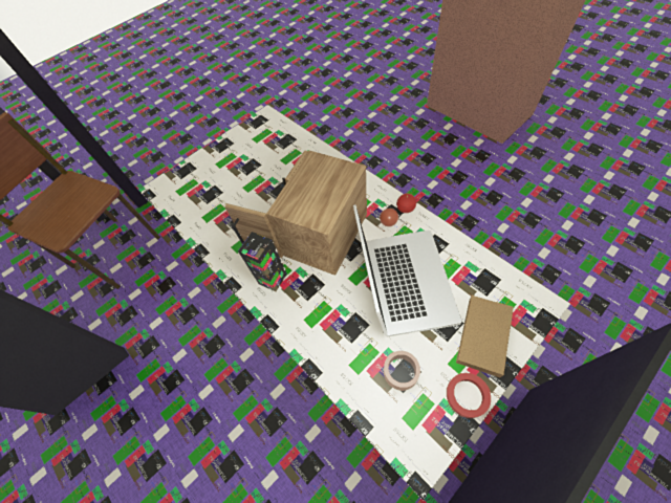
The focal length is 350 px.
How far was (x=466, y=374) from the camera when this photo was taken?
963 millimetres

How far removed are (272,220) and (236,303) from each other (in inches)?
43.02

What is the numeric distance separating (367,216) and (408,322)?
424mm

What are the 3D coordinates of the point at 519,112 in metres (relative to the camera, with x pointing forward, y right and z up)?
(2.297, 1.194, 0.901)

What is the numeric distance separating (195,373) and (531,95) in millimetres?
2586

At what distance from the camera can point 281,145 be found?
5.022ft

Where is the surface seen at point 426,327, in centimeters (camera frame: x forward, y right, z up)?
(105.2, 26.9, -22.6)

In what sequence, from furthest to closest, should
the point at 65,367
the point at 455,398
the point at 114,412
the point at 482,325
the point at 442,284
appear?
the point at 114,412
the point at 65,367
the point at 442,284
the point at 482,325
the point at 455,398

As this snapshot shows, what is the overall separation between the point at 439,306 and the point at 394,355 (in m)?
0.22

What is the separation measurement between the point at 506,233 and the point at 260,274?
1.60 m

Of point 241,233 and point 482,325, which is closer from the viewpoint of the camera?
point 482,325

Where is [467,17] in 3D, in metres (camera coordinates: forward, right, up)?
(2.058, 0.765, 1.362)

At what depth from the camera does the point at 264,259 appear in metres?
1.02

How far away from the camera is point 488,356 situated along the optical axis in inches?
38.27

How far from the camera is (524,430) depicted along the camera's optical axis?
1261 millimetres

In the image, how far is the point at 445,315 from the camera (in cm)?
106.5

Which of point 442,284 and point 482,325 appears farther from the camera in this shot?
point 442,284

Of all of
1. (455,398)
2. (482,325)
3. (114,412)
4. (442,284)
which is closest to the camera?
(455,398)

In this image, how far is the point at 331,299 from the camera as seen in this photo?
1.14 meters

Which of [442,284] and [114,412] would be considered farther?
[114,412]

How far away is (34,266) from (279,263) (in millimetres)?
2088

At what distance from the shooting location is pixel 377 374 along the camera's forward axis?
100.7 cm

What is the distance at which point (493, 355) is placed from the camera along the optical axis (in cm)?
97.2
